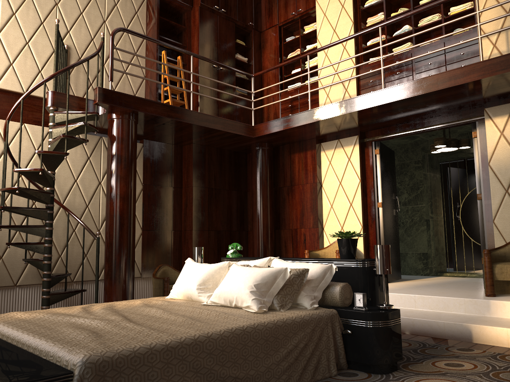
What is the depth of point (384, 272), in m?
2.69
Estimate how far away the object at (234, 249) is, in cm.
403.2
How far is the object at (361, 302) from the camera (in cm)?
270.9
